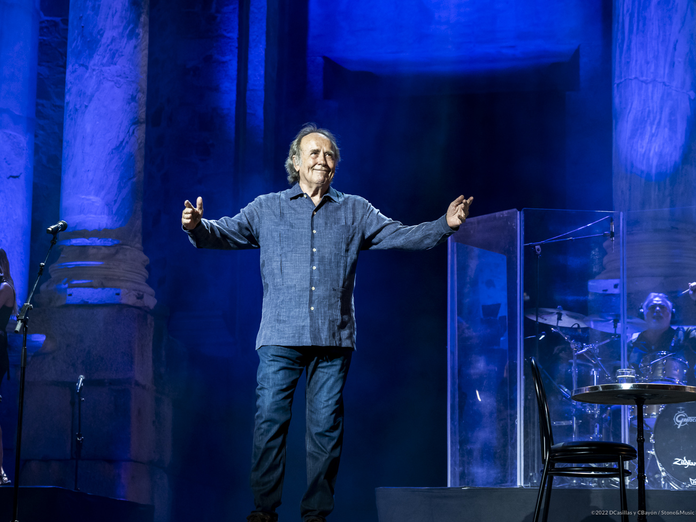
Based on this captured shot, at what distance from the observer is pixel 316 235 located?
6648mm

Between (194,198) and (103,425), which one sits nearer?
(103,425)

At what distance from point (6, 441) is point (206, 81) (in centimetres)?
465

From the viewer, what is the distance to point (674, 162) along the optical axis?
12820mm

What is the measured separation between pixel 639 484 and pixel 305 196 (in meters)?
1.89

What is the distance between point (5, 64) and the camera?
51.1 feet

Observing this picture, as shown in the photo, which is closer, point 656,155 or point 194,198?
point 656,155

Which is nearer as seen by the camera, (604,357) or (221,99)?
(604,357)

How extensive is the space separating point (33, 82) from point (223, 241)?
32.2 feet

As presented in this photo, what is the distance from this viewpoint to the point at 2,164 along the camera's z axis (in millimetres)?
15254

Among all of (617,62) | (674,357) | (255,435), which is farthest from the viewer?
(617,62)

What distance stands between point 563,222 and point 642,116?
5.61 ft

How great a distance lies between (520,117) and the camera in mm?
17226

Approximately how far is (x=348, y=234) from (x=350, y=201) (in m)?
0.17

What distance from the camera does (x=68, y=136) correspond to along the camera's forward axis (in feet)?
43.3

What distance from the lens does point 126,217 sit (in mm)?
12997

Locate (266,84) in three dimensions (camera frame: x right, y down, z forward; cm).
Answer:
(-80, -174, 1695)

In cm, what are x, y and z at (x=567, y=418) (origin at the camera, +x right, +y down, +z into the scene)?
(147, 106, 1155)

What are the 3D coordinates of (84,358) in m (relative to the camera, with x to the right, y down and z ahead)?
(-1.86, 0.69, 12.10)

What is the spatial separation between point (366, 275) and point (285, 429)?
10.9 meters

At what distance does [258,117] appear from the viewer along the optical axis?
16679 mm

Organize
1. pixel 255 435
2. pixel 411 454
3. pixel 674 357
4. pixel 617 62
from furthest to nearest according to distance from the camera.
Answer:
pixel 411 454 → pixel 617 62 → pixel 674 357 → pixel 255 435

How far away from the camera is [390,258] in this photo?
1718 centimetres
